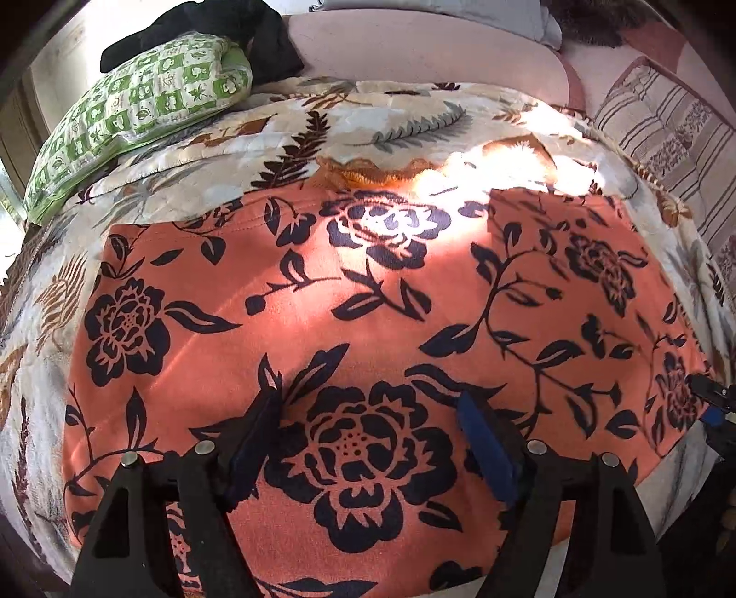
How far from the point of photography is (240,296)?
0.137 m

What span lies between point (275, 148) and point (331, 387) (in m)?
0.284

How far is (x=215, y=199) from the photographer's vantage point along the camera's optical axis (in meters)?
0.230

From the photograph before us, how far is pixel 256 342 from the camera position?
125 millimetres

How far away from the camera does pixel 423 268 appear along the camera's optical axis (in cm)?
14.8

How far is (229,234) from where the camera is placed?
0.168 meters

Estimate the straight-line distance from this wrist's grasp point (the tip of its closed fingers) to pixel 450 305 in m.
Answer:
0.059

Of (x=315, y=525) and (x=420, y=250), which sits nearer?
(x=315, y=525)

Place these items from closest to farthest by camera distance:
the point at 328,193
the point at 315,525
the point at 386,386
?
the point at 315,525
the point at 386,386
the point at 328,193

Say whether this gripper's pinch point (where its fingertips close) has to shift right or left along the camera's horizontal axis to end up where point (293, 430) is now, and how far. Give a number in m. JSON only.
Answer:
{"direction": "left", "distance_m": 0.030}

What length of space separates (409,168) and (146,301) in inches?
9.43

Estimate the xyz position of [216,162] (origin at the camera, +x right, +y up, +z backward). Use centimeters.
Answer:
(-18.1, 18.5, -26.7)

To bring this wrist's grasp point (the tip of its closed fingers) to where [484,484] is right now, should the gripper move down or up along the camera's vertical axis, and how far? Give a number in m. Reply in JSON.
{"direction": "down", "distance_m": 0.033}

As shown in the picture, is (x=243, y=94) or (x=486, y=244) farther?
(x=243, y=94)

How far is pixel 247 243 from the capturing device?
16.2 cm

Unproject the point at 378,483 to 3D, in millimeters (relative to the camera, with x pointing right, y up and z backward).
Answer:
(4, -65, -96)

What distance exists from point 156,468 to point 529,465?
0.378 feet

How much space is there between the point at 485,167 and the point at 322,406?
0.291 m

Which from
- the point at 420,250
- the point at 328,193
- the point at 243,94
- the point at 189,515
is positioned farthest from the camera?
the point at 243,94

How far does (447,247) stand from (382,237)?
38mm

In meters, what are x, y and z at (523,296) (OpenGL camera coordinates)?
(0.087, 0.011, -0.141)

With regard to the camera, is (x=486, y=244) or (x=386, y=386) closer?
(x=386, y=386)

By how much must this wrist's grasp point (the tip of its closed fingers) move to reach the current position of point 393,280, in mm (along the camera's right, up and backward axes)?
(14, 53, -13)

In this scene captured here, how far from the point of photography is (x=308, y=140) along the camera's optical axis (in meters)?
0.277

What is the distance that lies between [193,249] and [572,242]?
0.895 ft

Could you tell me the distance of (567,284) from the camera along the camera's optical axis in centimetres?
14.6

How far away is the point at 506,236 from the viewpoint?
0.532 feet
